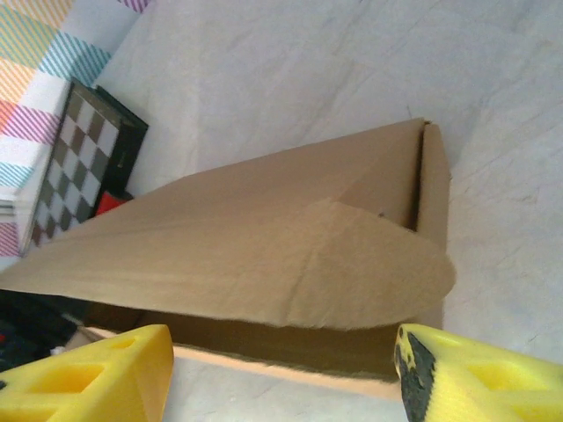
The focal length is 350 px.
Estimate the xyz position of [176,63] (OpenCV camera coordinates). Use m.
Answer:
(-0.134, -0.198, 0.457)

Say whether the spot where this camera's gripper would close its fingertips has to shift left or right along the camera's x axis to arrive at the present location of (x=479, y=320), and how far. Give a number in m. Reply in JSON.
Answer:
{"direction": "right", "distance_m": 0.141}

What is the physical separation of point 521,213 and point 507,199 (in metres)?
0.01

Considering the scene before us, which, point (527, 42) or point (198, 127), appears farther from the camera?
point (198, 127)

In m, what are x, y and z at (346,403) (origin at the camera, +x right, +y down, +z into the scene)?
(0.059, 0.165, 0.296)

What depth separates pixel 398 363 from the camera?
0.09 meters

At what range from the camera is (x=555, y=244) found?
218mm

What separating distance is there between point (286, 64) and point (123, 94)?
1.012 feet

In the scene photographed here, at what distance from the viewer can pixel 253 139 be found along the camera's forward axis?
1.217 ft

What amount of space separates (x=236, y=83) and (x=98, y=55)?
31.6 cm

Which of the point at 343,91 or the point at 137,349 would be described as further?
the point at 343,91

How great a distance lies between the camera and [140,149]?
0.50 m

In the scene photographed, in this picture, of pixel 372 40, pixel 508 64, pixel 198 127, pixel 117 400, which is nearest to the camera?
pixel 117 400

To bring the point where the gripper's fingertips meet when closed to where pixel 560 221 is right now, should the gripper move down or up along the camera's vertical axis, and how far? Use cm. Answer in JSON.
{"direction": "up", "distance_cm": 2.9}

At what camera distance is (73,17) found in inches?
19.34

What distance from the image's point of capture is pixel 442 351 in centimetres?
7.3

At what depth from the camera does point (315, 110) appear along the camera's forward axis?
32.8cm

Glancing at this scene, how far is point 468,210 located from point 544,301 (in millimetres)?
73

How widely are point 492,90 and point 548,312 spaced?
154 mm

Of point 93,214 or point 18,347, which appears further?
point 93,214

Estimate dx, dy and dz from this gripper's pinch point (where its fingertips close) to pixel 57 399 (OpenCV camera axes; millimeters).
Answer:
(-40, -3, -33)

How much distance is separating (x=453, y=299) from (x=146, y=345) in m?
0.24

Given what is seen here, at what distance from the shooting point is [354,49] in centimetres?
30.7

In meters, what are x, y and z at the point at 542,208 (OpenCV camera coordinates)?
(0.173, -0.002, 0.223)

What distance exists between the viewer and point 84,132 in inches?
20.24

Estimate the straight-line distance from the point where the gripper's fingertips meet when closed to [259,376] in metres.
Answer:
0.29

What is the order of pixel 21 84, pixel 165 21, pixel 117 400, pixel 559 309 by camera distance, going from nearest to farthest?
pixel 117 400
pixel 559 309
pixel 165 21
pixel 21 84
